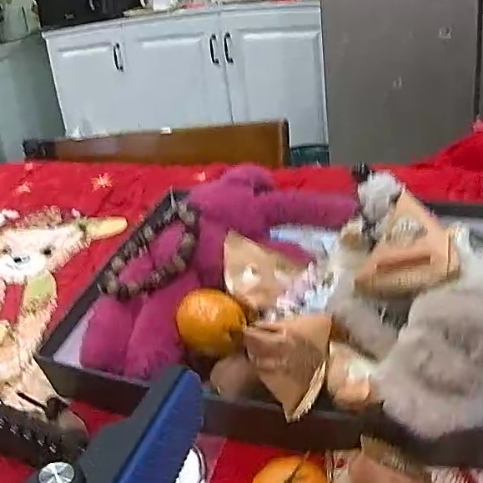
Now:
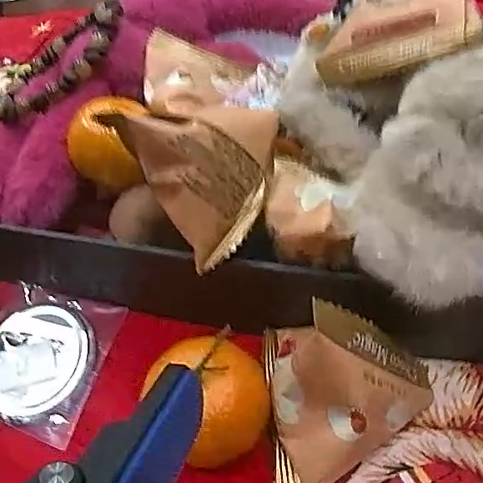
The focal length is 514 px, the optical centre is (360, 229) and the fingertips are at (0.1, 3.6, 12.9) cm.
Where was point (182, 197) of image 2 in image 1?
[277, 377]
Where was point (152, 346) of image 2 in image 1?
[247, 464]
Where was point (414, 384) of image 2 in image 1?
[422, 482]
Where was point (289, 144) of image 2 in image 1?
[337, 333]
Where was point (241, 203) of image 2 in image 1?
[312, 377]
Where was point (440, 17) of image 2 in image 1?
[432, 259]
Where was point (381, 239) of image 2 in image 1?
[400, 401]
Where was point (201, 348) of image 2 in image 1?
[286, 465]
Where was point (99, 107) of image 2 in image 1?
[199, 299]
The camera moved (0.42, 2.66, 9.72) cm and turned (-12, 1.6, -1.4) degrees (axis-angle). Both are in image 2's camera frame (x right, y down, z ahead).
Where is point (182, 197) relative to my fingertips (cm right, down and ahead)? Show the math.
Same point in image 1: (277, 377)
Lens distortion: small
With the camera's turn undone = (277, 377) rotated by (12, -1.6, 1.4) degrees = (263, 264)
Shift in x = 263 - 182 = 81 px
Pixels from centre = 263 - 360 = -97 px
Depth = (focal length × move right - pixels from centre × move ahead) / shift = (514 × 0.42 - (-97) × 9.72) / 81 = (215.88 - (-942.84)) / 81 = 1158.72 / 81 = 14.3 cm
Right of the camera ≈ -5.2 cm
Down from the camera ≈ -0.9 cm
Offset = (right, down, depth) - fingertips = (-5.2, -0.9, 14.3) - (0.1, 3.6, 12.9) = (-5.3, -4.5, 1.4) cm
Is that point where the fingertips would close? no
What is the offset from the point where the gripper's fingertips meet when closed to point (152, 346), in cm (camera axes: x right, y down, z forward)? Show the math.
Same point in image 1: (247, 464)
Lens distortion: large, but it mostly cancels out here
With the camera's turn undone = (247, 464) rotated by (12, -1.6, 1.4) degrees = (236, 342)
Shift in x = 236 - 152 = 84 px
Pixels from centre = 236 - 360 = -124 px
Depth = (focal length × move right - pixels from centre × move ahead) / shift = (514 × 0.42 - (-124) × 9.72) / 84 = (215.88 - (-1205.28)) / 84 = 1421.16 / 84 = 16.9 cm
Right of the camera ≈ -7.5 cm
Down from the camera ≈ 4.2 cm
Offset = (right, down, depth) - fingertips = (-7.5, 4.2, 16.9) - (0.1, 3.6, 12.9) = (-7.6, 0.6, 4.0) cm
Is that point where the fingertips would close? no
